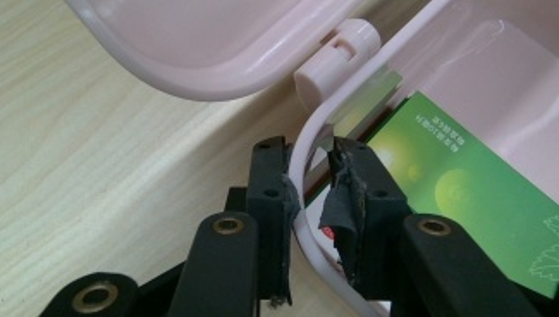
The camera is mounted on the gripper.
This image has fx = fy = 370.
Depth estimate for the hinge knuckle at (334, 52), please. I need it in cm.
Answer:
10.6 centimeters.
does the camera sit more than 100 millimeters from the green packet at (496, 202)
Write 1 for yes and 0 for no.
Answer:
1
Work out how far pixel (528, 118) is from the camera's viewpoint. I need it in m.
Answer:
0.219 meters.
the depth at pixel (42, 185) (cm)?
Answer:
19.6 centimeters.
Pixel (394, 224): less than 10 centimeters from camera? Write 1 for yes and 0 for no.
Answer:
1
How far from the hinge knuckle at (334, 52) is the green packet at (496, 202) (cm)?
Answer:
11.3 centimeters.
